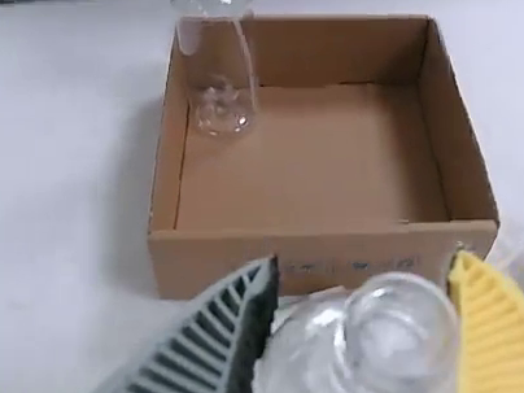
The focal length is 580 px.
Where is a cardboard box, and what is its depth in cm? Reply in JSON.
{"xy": [356, 179], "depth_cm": 33.6}
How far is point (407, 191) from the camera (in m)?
0.332
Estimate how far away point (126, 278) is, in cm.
28.6
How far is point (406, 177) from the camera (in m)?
0.339
